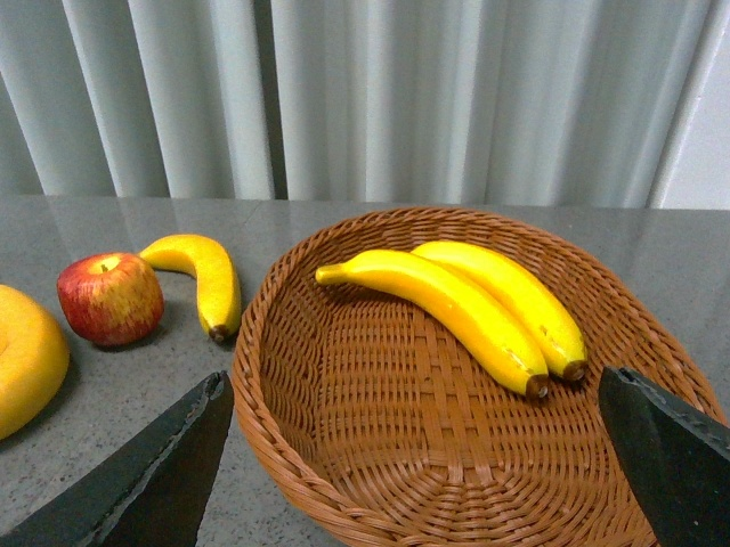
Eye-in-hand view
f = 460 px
If the gripper's lateral error is its position minus the yellow banana near (196, 255)'s, with rightward positive in the camera view, is that error positive or negative?
a: positive b: negative
a
If every pixel's y were replaced by height minus y, which side would the yellow banana near (196, 255) land on, right or left?
a: right b: left
b
